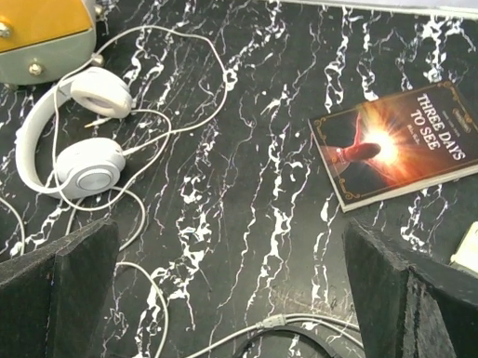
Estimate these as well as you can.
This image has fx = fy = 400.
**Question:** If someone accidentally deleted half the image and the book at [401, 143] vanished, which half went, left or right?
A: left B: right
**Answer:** B

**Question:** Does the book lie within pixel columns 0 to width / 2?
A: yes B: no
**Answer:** B

